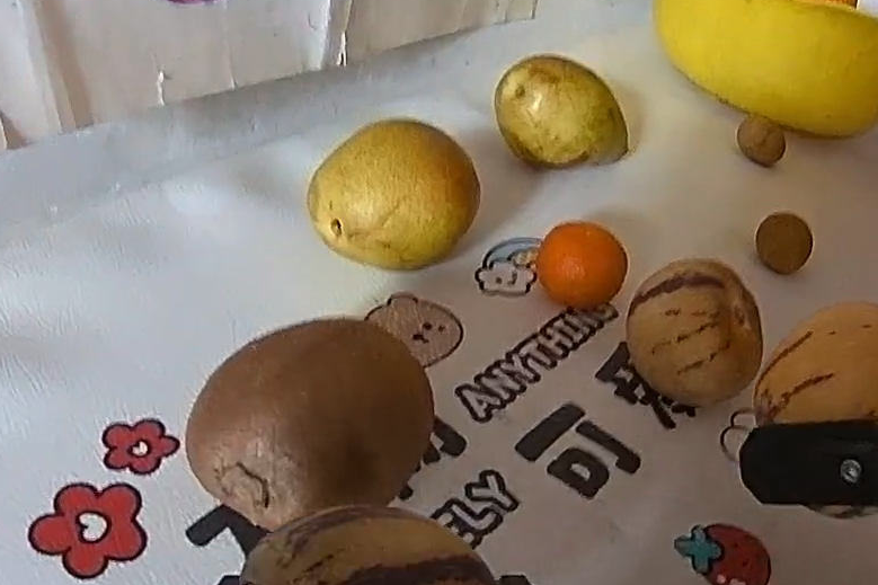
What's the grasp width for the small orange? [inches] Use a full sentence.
The small orange is roughly 1.3 inches across.
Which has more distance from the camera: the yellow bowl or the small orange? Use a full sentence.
In terms of distance to the camera, between the small orange and the yellow bowl the larger belongs to the yellow bowl.
